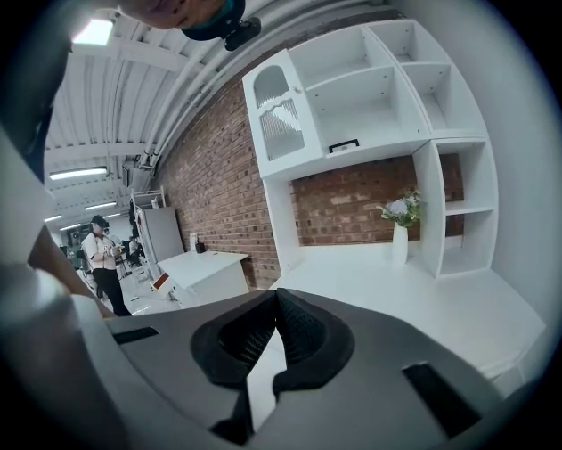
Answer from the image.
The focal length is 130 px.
What's the z-distance of the spot at pixel <382, 299> from the camera (centimetres)? Digits only.
35.8
What's the z-distance of the spot at pixel <200, 249> from the camera (centimetres)? Digits only.
148.8
What's the z-distance of the spot at pixel <212, 121> from the camera (centimetres)? Digits only.
110.8
What's the z-distance of the spot at pixel <225, 186> from the camera (centimetres)? Digits only.
117.9
What's the z-distance of the spot at pixel <165, 254> from the camera (centimetres)? Digits only.
163.8
